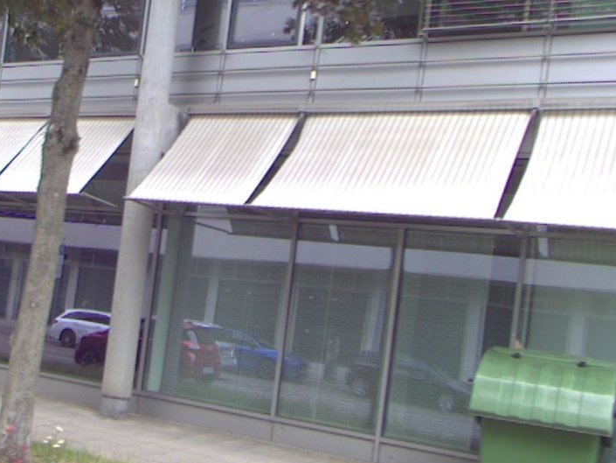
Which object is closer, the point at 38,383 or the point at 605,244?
the point at 38,383

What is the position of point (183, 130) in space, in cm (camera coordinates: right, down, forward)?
(-171, -132, 1181)

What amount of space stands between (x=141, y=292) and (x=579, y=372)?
5.35 m

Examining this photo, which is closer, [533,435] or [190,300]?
[533,435]

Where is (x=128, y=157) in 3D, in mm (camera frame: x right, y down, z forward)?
(-2665, -1059, 12678)

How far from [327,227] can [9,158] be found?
15.4 ft

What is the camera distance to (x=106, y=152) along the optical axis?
11.4m

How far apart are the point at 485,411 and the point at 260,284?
387 cm

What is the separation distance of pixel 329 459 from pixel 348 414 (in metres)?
0.84

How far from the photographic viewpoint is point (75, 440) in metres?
8.01

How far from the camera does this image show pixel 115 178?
13160 millimetres

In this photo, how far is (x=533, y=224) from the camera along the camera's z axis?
28.1 ft

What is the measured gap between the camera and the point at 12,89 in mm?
13256

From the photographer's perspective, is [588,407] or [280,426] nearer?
[588,407]

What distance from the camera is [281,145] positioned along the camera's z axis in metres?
10.7

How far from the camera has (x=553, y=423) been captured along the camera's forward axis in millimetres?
8387

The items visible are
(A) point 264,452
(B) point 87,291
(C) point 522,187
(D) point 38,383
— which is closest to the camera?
(D) point 38,383

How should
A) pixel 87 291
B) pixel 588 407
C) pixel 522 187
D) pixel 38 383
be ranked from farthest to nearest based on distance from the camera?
pixel 87 291
pixel 522 187
pixel 588 407
pixel 38 383

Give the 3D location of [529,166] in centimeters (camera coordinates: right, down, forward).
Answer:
(222, -61, 942)

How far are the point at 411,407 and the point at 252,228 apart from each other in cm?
330

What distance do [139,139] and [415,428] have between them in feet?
16.2

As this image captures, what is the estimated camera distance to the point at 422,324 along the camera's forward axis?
34.8 ft

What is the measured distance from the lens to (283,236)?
11612mm
